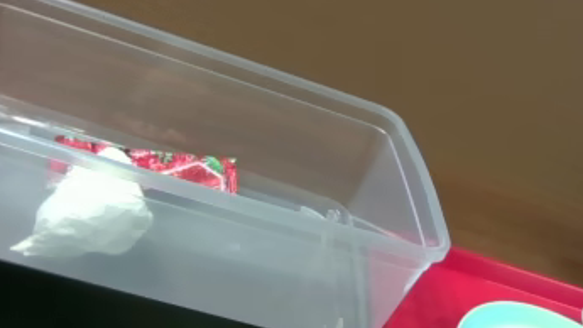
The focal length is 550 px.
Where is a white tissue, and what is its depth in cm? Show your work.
Position in the image: (93, 217)
Endpoints: (38, 212), (149, 212)
Span in the image = 149 − 38 = 111 px
True span ≈ 5.3 cm
Depth = focal length × true span ÷ span in the image = 550 × 5.3 ÷ 111 = 26.3 cm
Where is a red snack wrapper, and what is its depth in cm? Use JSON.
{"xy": [210, 171], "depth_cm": 41.9}
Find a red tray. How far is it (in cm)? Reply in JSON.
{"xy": [468, 281], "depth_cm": 45.7}
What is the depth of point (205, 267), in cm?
27.4
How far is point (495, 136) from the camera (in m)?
0.640
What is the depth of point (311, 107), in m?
0.413
